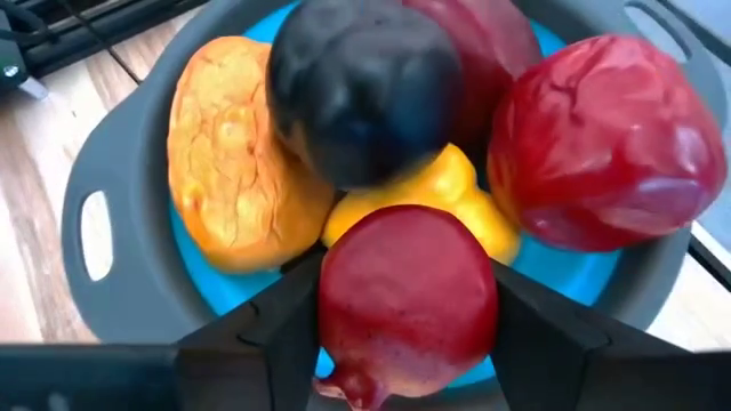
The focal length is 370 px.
I want to know how far the spot at pixel (327,384) is from the camera. Answer in millimetres. No need to be exact. Digits only.
86
Camera-to-spot at pixel (575,303) range in millimetres? No need to be exact. Digits only.
74
Is the spot at pixel (239,297) more remote from the camera than the spot at pixel (596,38)?
Yes
Given the spot at pixel (112,178) and the spot at pixel (650,61), return the one farther from the camera.
spot at pixel (112,178)
